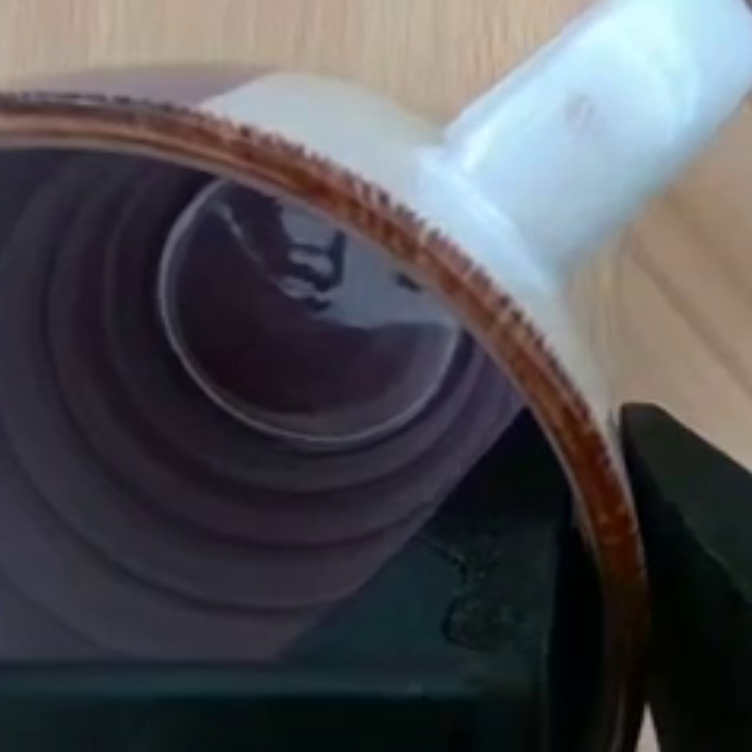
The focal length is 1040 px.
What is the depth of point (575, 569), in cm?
8.2
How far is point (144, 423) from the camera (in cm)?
13.7
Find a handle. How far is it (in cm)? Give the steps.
Pixel: (569, 144)
Edge pixels: (563, 34), (675, 172)
Apparent span = sqrt((675 - 563)^2 + (172 - 34)^2) = 178 px
Real span: about 2.0 cm
Distance from the camera = focal length * real span / apparent span = 1040 * 2.0 / 178 = 11.7 cm
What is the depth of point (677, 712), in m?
0.086
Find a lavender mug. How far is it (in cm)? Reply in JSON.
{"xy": [42, 382], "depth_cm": 12.9}
